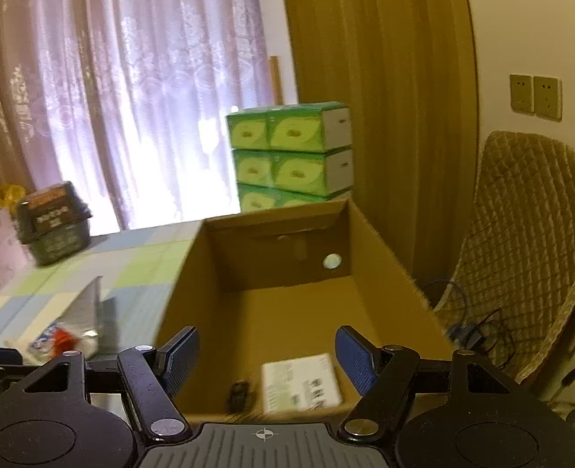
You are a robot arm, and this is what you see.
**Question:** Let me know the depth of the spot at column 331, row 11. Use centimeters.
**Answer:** 64.0 centimeters

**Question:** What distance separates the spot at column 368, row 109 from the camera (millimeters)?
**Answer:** 745 millimeters

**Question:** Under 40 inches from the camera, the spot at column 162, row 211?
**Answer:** no

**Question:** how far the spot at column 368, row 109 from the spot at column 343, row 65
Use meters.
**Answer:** 0.121 meters

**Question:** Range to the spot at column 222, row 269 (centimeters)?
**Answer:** 49.5 centimeters

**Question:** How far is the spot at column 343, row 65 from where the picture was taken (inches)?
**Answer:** 27.5 inches

